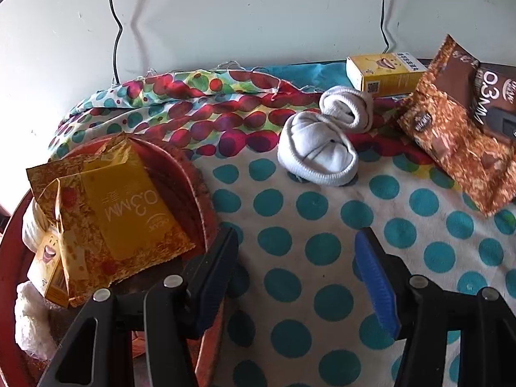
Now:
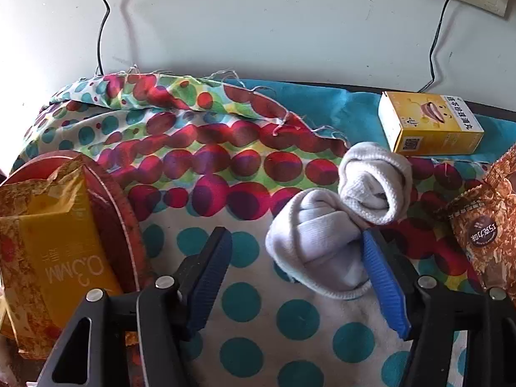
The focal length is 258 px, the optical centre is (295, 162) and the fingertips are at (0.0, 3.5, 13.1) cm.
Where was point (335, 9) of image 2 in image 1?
[303, 5]
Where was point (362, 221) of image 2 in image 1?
[336, 127]
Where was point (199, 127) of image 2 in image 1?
[213, 105]
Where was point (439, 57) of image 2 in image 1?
[389, 28]
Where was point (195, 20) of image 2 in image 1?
[197, 28]
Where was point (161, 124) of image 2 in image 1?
[181, 109]
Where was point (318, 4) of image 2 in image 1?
[289, 4]
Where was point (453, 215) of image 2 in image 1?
[400, 119]
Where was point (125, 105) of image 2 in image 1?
[147, 102]
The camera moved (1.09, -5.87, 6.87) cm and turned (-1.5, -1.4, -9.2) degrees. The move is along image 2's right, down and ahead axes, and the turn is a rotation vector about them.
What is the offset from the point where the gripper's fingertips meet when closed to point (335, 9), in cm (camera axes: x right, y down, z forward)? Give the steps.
In image 1: (303, 5)
Lens distortion: too large to triangulate
Depth by eye ≈ 21.6 cm
Right of the camera ≈ 3.9 cm
Down from the camera ≈ -14.9 cm
From the fingertips = (right, down, depth) − fingertips = (3.9, -14.9, 21.6) − (0.0, 3.5, 13.1) = (3.9, -18.4, 8.5) cm
Between the fingers? no
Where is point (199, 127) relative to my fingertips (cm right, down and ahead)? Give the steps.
In image 1: (213, 105)
Lens distortion: too large to triangulate
Depth by eye ≈ 22.5 cm
Right of the camera ≈ -8.9 cm
Down from the camera ≈ -3.2 cm
From the fingertips = (right, down, depth) − fingertips = (-8.9, -3.2, 22.5) − (0.0, 3.5, 13.1) = (-8.9, -6.7, 9.4) cm
Between the fingers? no
